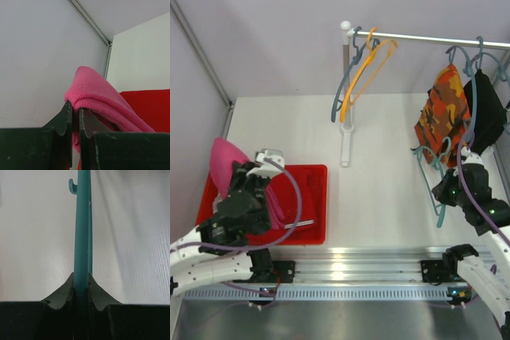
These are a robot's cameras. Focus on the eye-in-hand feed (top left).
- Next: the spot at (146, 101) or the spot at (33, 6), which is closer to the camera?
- The nearer one is the spot at (146, 101).
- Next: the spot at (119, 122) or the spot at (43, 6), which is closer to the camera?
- The nearer one is the spot at (119, 122).
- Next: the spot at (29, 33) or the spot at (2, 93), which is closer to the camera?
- The nearer one is the spot at (2, 93).
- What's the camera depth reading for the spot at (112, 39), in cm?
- 80.7 centimeters from the camera.
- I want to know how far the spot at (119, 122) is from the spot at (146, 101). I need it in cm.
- Roughly 25.6 centimeters in a straight line.
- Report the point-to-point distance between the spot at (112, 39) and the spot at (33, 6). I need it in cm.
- 47.0 centimeters
